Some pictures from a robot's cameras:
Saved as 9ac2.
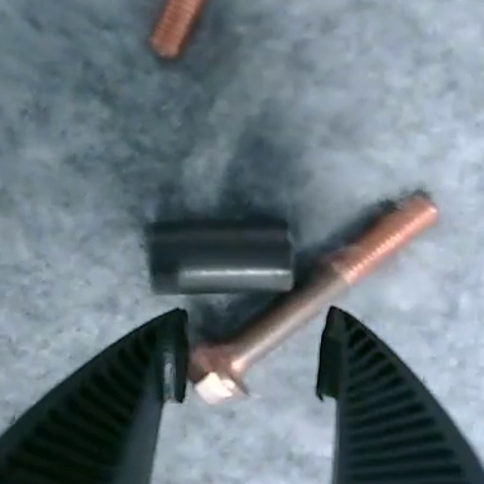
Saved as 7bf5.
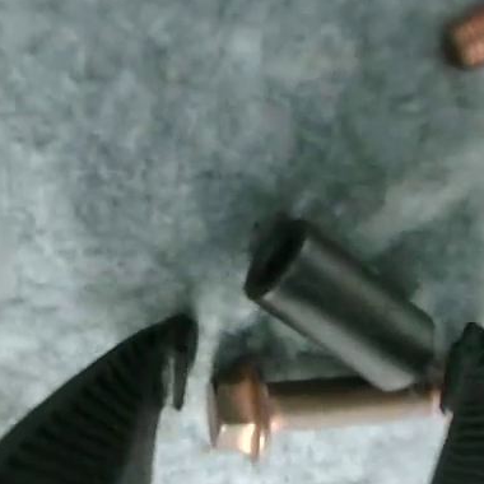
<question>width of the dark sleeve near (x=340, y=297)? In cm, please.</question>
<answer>Approx. 1.6 cm</answer>
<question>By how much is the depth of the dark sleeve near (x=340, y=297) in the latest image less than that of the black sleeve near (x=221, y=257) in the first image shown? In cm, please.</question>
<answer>3.4 cm</answer>
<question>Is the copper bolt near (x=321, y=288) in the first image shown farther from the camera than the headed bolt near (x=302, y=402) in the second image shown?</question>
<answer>Yes</answer>
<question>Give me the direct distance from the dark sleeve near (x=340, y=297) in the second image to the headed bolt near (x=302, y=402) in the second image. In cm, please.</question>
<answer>Approx. 2.5 cm</answer>
